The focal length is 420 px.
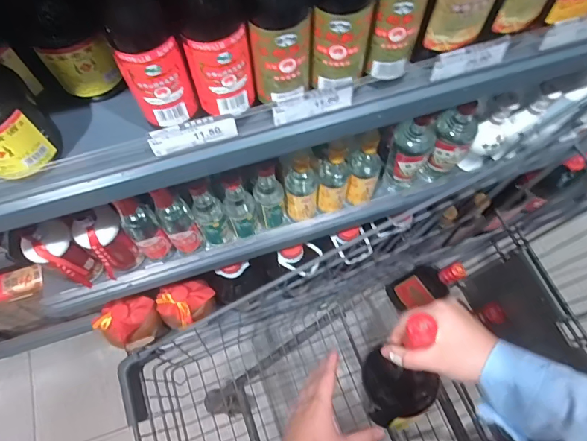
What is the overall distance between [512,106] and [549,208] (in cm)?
19.7

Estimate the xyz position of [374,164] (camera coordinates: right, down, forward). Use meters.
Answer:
(0.146, -0.101, 0.749)

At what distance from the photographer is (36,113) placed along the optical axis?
0.45 meters

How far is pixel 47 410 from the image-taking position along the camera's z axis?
1.15 m

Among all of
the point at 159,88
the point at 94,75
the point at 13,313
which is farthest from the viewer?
the point at 13,313

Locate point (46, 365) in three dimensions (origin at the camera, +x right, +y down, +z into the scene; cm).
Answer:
(-70.1, 41.2, 118.0)

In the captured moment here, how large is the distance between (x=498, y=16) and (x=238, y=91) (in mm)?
332

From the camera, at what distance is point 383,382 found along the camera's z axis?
1.605ft

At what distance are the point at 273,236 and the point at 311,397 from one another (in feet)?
1.29

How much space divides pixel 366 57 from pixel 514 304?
431 mm

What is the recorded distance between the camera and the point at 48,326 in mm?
1104

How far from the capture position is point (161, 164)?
20.43 inches

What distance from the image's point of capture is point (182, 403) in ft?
2.48

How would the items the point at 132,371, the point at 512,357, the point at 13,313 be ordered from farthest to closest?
1. the point at 13,313
2. the point at 132,371
3. the point at 512,357

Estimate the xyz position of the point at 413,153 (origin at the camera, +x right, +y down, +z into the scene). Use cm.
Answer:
(21.3, -11.9, 73.4)

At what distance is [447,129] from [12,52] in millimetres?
643

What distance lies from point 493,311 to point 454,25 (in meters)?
0.43

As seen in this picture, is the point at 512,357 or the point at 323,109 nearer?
the point at 512,357

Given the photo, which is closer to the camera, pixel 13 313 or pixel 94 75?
pixel 94 75

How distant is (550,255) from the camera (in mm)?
625

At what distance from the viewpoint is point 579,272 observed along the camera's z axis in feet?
1.90

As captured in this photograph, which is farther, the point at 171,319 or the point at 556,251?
the point at 171,319

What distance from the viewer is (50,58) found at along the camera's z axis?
1.505 feet
